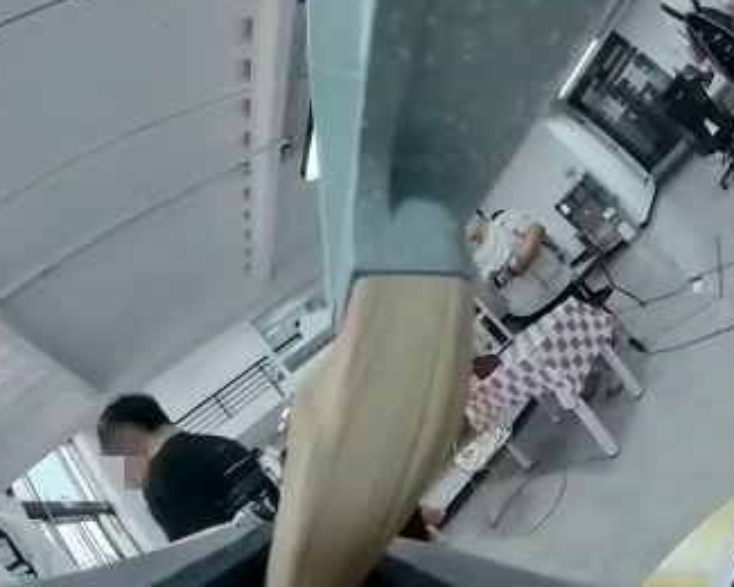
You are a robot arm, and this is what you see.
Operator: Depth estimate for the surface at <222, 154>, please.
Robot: ~2.1 m.
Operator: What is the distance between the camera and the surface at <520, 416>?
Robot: ~2.8 m.
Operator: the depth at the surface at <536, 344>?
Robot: ~1.7 m.
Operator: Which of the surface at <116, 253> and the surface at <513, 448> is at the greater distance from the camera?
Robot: The surface at <513, 448>.
